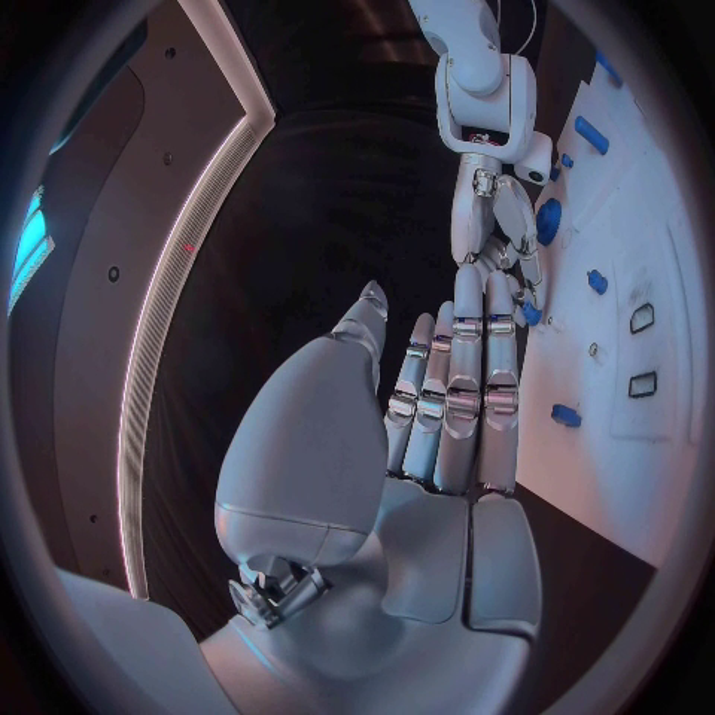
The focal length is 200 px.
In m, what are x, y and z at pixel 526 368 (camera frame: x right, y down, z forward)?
(0.225, 0.010, 0.217)

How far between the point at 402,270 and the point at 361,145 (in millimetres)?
627

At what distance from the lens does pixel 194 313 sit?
79.7 cm

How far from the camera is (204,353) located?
754 mm

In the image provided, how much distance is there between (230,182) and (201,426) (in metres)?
1.10

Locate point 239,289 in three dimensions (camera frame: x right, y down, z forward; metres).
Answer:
(-0.526, -0.241, 0.763)

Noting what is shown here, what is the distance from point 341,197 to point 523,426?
34.20 inches

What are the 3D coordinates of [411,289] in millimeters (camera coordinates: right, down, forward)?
(173, -186, 646)

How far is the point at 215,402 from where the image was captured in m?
0.71

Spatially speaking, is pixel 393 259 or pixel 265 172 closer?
pixel 393 259

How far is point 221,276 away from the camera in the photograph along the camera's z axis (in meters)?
0.80

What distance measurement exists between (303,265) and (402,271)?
0.37m

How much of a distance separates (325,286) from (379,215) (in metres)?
0.31

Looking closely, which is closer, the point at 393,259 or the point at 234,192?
the point at 393,259

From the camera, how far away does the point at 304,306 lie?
70.2 centimetres

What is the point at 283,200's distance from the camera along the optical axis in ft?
2.61

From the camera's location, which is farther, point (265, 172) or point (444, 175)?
point (265, 172)

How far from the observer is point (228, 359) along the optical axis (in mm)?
728

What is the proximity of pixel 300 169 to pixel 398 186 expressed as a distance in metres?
0.51

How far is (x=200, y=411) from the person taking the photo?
2.368ft

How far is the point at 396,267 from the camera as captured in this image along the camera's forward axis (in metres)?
0.67
